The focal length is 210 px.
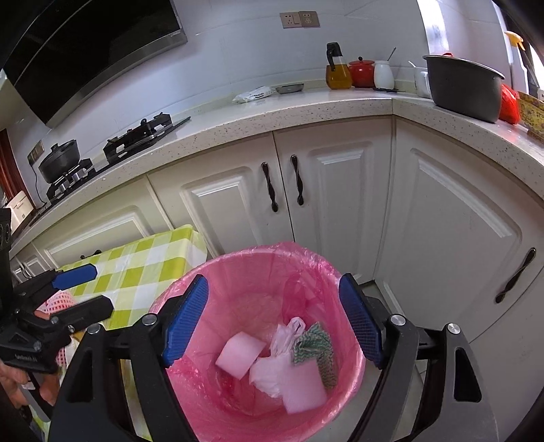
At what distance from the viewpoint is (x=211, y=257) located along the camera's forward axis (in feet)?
1.775

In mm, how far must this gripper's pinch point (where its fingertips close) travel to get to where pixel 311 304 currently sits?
168

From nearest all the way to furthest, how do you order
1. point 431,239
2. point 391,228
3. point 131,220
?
point 431,239
point 131,220
point 391,228

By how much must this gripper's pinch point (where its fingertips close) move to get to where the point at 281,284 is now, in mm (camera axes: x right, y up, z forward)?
(10, -45, 152)

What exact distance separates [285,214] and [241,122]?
0.254 meters

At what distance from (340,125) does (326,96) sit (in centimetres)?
9.5

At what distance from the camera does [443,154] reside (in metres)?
0.278

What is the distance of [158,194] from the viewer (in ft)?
1.424

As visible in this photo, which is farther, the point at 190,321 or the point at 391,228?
the point at 391,228

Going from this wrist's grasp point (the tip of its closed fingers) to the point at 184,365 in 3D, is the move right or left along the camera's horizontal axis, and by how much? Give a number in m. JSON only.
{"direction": "left", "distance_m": 0.116}

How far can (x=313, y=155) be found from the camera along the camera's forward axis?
0.439 meters

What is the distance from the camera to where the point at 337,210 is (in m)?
0.541

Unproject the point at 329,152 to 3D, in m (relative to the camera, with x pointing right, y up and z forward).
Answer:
(0.128, 0.162, 0.441)

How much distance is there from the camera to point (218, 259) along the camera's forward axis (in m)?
0.263

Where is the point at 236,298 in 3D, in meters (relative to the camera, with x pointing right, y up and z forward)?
(-0.056, -0.113, 0.306)

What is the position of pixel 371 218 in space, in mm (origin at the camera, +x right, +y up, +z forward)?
(291, 19, 575)

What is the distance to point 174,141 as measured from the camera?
0.345 meters

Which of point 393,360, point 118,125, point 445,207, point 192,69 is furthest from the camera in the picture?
point 118,125

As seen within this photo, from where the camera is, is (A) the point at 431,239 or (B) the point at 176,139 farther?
(A) the point at 431,239

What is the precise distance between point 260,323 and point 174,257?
0.708 ft

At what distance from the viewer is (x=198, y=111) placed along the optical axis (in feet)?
2.607

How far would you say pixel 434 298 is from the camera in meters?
0.390

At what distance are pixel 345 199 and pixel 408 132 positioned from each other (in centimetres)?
24.0

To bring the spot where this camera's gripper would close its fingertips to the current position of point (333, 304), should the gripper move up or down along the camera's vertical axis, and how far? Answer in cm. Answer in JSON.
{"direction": "down", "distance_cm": 5.1}

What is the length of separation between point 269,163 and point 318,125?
0.435ft

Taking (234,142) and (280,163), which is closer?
(234,142)

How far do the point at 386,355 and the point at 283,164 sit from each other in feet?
1.392
